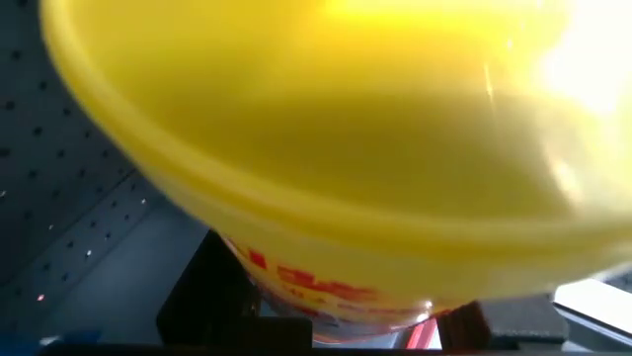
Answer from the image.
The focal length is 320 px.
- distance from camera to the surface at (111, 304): 28.1 centimetres
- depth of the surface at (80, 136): 25.6 centimetres
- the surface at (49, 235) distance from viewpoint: 25.7 centimetres
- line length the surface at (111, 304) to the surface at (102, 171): 11.7 centimetres
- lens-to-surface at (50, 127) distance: 23.5 centimetres
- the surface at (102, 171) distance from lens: 28.2 centimetres
